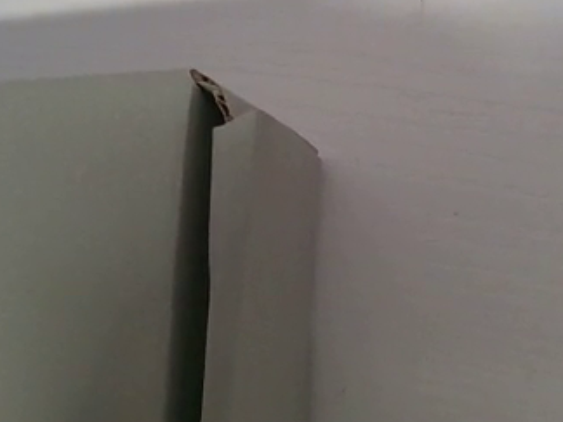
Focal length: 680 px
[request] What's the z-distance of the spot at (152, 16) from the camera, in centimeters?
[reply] 15.0 cm, roughly.
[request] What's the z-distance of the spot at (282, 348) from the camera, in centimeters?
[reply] 11.3 cm, roughly.
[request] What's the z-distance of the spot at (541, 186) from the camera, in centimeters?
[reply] 11.2 cm, roughly.
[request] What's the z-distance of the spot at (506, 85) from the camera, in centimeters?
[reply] 11.7 cm, roughly.
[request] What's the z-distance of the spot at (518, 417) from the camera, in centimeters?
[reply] 11.0 cm, roughly.
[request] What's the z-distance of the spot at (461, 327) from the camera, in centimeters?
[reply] 11.5 cm, roughly.
